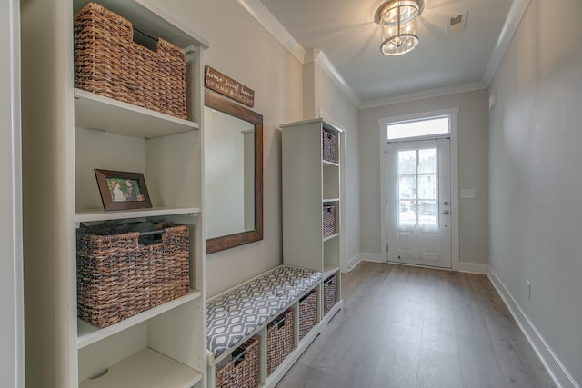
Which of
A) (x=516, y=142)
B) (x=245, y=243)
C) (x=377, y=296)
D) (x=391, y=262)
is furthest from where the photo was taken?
(x=391, y=262)

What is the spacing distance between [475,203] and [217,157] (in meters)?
3.73

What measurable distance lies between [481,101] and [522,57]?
1.68 meters

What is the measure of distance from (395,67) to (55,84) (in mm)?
3436

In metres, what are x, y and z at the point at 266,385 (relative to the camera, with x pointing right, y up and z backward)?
(-0.14, -1.11, -1.58)

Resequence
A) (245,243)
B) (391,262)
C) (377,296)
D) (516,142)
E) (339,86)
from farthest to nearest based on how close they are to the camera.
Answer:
(391,262) → (339,86) → (377,296) → (516,142) → (245,243)

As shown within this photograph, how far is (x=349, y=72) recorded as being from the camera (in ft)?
11.3

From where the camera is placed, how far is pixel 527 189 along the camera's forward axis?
2.17 meters

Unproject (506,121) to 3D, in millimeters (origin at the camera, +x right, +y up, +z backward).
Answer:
(2235, 756, -2828)

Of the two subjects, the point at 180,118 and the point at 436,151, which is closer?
the point at 180,118

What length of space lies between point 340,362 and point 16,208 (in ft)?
6.39

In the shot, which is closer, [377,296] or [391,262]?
[377,296]

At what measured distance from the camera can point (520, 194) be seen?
2350 millimetres

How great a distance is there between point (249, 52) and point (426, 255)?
373cm

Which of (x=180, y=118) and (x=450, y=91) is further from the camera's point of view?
(x=450, y=91)

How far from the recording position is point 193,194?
115cm

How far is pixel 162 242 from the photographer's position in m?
1.04

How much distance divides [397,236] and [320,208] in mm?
2551

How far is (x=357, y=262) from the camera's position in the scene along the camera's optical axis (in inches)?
174

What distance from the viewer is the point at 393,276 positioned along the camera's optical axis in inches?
146

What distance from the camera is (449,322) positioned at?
242 centimetres

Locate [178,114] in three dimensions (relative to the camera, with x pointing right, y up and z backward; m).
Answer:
(-0.45, 0.32, -1.10)

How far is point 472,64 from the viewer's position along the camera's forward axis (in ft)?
10.7
